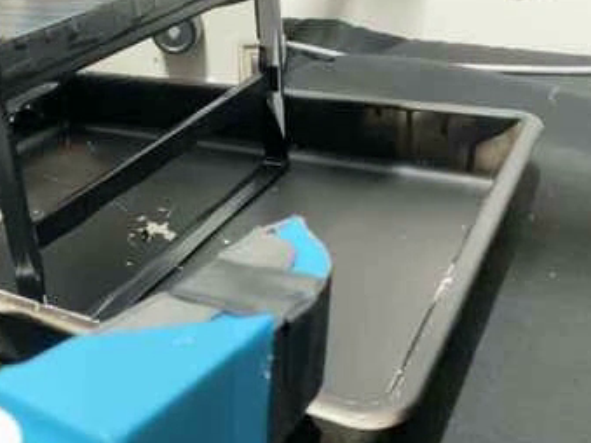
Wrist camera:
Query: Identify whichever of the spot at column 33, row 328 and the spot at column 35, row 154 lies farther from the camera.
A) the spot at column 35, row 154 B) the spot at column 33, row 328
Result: A)
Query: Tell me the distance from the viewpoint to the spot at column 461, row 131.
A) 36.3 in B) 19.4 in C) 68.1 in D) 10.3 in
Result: B)
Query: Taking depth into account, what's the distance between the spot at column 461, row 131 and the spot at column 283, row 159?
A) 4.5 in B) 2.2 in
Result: A)
